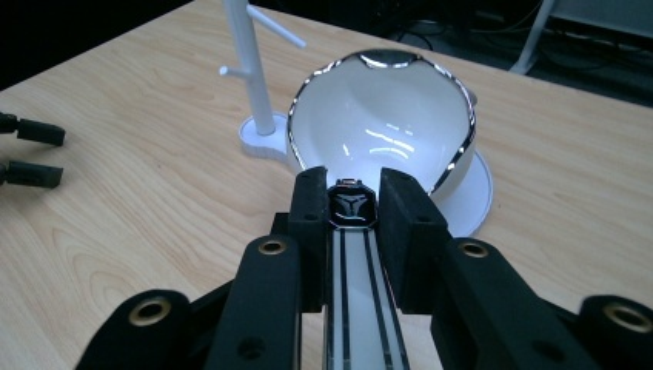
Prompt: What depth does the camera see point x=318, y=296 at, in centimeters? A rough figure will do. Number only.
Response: 8

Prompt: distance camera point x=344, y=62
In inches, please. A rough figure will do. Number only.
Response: 10

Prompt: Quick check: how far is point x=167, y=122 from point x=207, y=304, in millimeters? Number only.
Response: 388

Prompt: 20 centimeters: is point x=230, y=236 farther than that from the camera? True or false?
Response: true

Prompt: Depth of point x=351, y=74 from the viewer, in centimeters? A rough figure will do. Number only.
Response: 27

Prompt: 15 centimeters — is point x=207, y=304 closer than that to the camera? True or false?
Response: true

